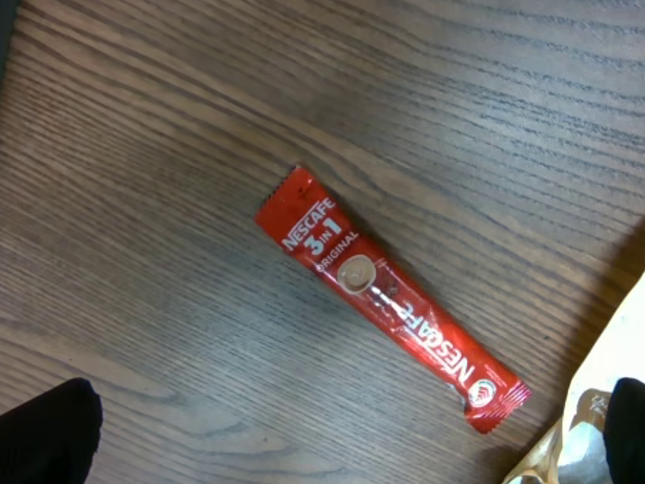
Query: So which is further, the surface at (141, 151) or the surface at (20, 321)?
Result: The surface at (20, 321).
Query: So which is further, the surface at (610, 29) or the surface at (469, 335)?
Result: The surface at (469, 335).
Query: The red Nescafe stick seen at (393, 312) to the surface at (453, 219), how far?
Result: About 5.0 cm.
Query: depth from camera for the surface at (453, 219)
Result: About 20.8 cm.
